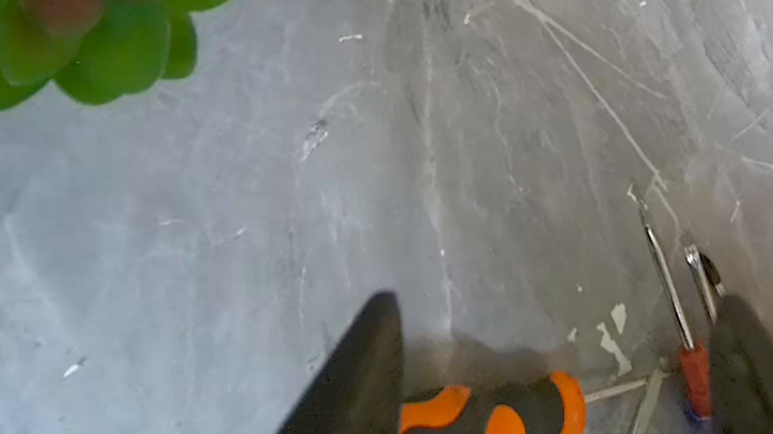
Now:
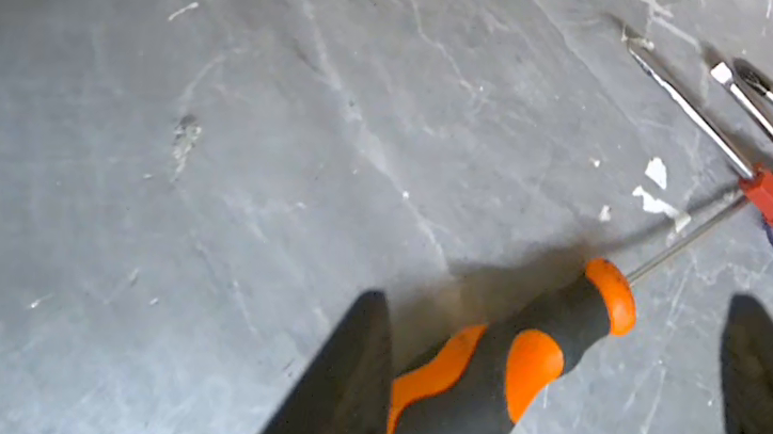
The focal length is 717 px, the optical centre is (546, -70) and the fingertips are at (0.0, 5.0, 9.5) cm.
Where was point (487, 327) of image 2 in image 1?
[473, 391]
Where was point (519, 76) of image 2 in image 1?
[549, 190]
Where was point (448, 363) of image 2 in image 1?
[444, 406]
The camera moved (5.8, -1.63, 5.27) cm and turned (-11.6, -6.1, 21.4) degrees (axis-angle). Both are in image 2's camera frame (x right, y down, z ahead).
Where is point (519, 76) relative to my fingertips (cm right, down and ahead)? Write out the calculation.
Match in image 1: (549, 190)
Lens distortion: small
With the camera's turn undone = (549, 190) rotated by (11.6, 6.1, -21.4) degrees = (687, 8)
Shift in x = 687 - 519 = 168 px
Pixels from centre = 687 - 546 = 141 px
Depth = (focal length · move right - pixels from centre · move ahead) / shift = (717 · 5.8 - 141 · 5.27) / 168 = (4158.6 - 743.07) / 168 = 3415.53 / 168 = 20.3 cm
Right of the camera ≈ -0.8 cm
Down from the camera ≈ 3.9 cm
From the fingertips = (right, down, depth) - fingertips = (-0.8, 3.9, 20.3) - (0.0, 5.0, 9.5) = (-0.8, -1.1, 10.8) cm
Is that point where the fingertips would close? no
